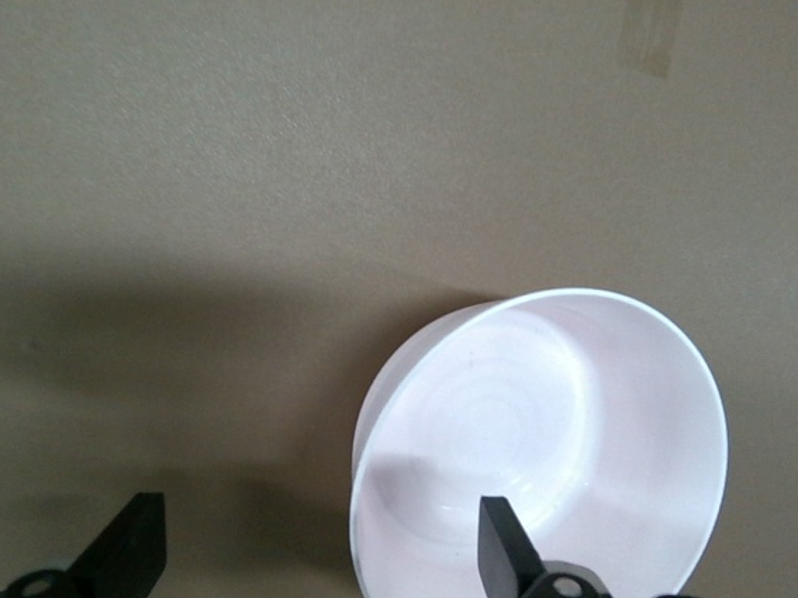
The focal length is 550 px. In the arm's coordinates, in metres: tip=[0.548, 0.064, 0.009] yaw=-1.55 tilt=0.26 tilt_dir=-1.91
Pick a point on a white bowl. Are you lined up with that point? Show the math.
White bowl: pixel (567, 401)
Spot straight below the gripper: (314, 480)
Gap right in the image ≈ 0.092 m
Gap up in the image ≈ 0.018 m
Image right, in the arm's axes = (cos(yaw), sin(yaw)) = (cos(-1.55), sin(-1.55)) = (0.021, -1.000)
Image up, in the arm's axes = (-sin(yaw), cos(yaw)) = (1.000, 0.021)
Move = gap right × image right + gap up × image up = 0.092 × (0.021, -1.000) + 0.018 × (1.000, 0.021) = (0.020, -0.092) m
Target = tip + move = (0.548, 0.064) + (0.020, -0.092) = (0.568, -0.028) m
Distance to move = √(0.020² + (-0.092)²) = 0.094 m
Lined up (within 0.02 m)? 0.094 ≥ 0.02, so no
